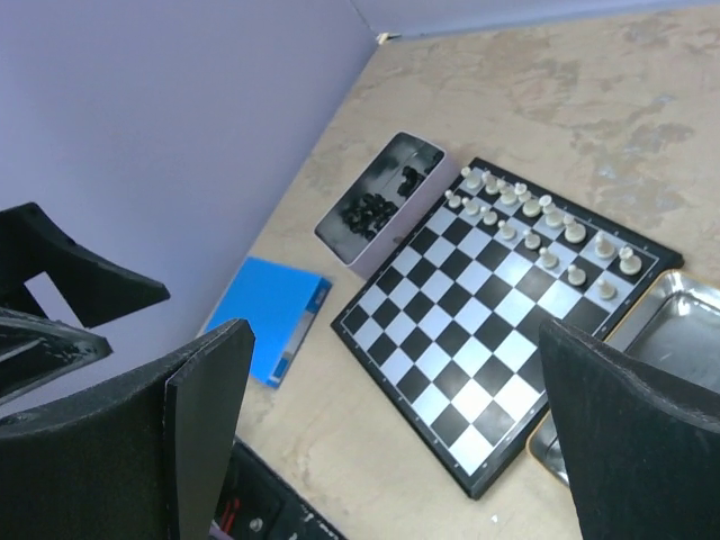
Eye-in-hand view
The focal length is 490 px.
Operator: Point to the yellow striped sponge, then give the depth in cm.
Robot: No yellow striped sponge visible
Operator: distance pixel column 15, row 63 and pixel column 110, row 486
I need it in cm.
Robot: 72.4
Operator: Depth reading at pixel column 313, row 25 in cm?
Robot: 86.6
